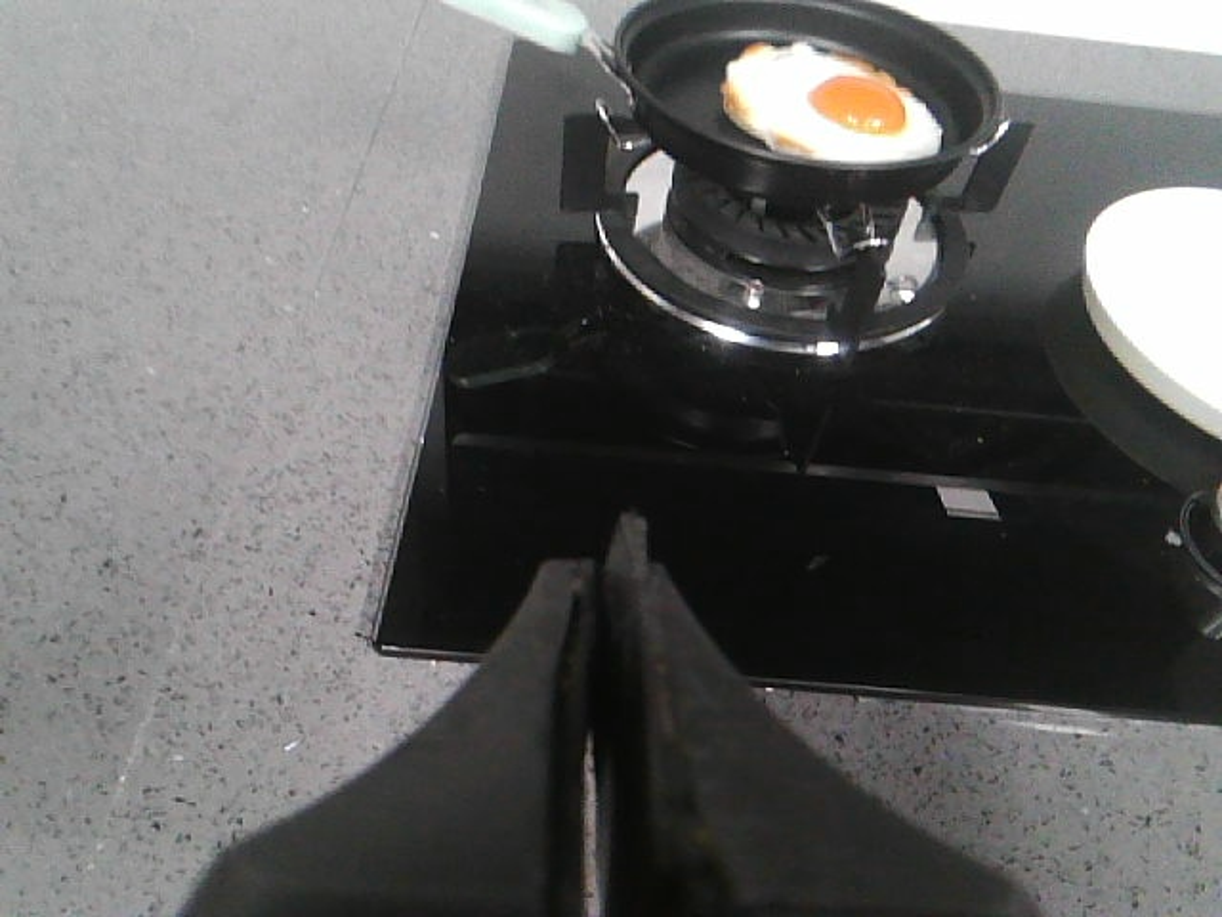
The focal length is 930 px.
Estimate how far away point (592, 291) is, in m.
0.417
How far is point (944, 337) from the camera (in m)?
0.418
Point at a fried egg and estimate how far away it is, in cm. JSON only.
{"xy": [816, 104], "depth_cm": 39.9}
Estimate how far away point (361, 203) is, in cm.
44.8
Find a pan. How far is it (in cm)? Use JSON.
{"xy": [673, 48], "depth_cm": 42.6}
